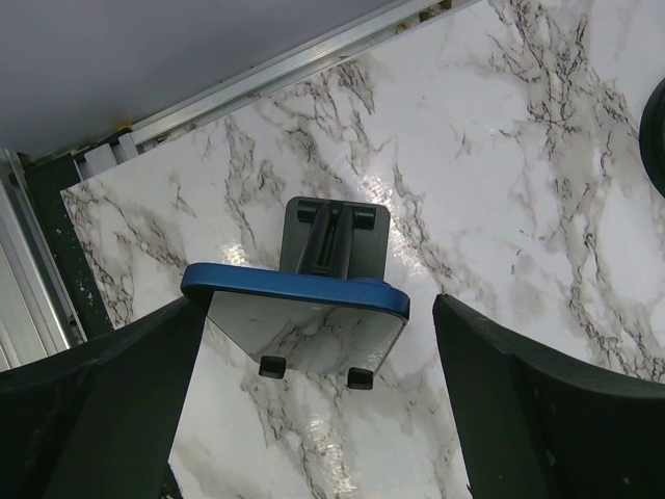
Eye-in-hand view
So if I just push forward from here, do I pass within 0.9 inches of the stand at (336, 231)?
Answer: No.
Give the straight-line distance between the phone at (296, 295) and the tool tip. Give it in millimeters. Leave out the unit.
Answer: 36
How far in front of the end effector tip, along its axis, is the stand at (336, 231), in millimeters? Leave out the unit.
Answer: 80
